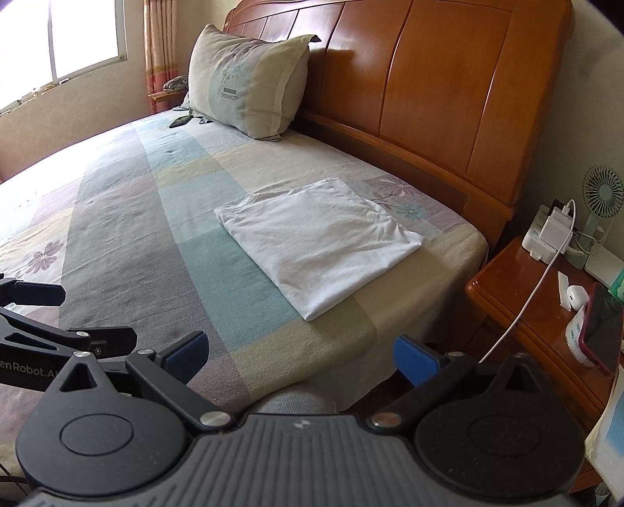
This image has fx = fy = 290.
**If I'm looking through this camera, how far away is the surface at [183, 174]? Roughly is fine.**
about 27 inches

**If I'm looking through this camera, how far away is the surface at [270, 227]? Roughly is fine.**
about 19 inches

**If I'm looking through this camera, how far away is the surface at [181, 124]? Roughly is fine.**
about 44 inches

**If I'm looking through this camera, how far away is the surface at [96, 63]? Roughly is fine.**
about 63 inches

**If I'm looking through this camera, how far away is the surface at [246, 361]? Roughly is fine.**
about 12 inches

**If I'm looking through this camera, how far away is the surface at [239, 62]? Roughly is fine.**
about 31 inches

